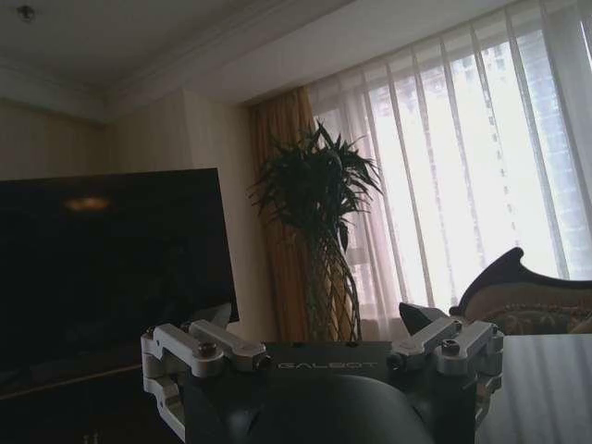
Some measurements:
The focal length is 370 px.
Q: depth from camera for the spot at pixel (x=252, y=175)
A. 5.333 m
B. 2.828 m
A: B
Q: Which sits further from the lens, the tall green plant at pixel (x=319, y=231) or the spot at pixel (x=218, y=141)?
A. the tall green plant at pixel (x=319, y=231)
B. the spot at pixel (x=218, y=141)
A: B
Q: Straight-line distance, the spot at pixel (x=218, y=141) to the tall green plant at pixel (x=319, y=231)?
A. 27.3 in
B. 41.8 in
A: B
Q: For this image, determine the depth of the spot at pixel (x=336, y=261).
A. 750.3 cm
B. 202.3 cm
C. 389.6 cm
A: B
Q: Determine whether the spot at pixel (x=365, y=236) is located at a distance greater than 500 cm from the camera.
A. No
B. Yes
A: A
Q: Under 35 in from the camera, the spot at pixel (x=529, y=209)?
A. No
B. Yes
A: A
